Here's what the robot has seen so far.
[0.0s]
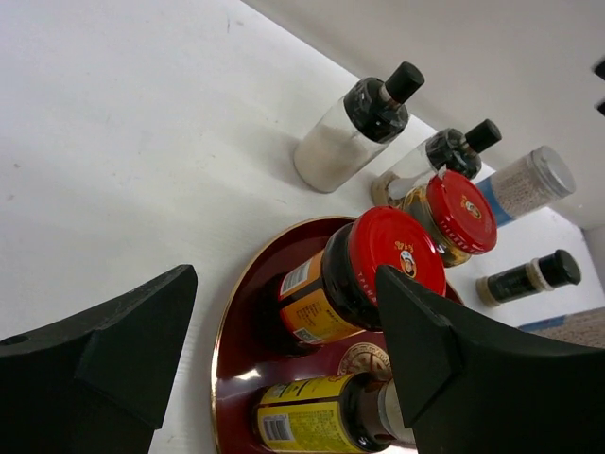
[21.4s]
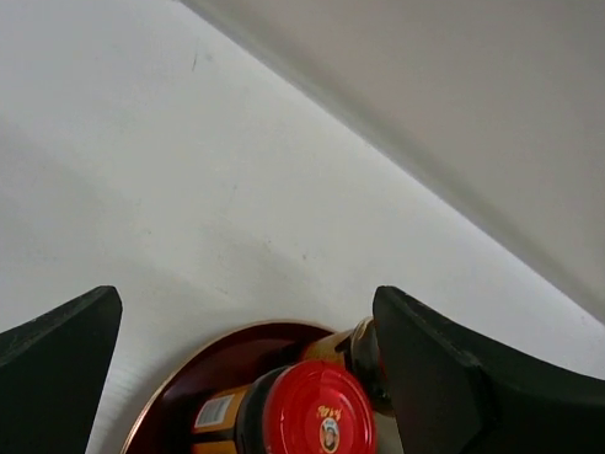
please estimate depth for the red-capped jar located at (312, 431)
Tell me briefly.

It's 22.2 centimeters away.

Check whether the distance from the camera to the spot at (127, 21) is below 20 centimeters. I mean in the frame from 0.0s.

No.

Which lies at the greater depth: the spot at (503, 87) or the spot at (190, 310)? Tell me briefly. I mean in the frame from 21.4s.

Farther: the spot at (503, 87)

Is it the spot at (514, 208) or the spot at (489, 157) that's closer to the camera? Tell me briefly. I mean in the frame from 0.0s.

The spot at (514, 208) is nearer the lens.

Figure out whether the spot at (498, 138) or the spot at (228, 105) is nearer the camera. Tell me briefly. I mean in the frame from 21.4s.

Should be the spot at (228, 105).

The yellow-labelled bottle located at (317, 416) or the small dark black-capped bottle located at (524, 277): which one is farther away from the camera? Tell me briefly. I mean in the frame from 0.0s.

The small dark black-capped bottle is the more distant one.

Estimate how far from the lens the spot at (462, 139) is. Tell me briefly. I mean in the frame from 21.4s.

That's 61.2 centimeters.

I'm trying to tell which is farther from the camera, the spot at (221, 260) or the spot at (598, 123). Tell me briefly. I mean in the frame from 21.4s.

The spot at (598, 123) is more distant.

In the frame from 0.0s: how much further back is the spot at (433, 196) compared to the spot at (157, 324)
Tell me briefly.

by 14.4 centimeters

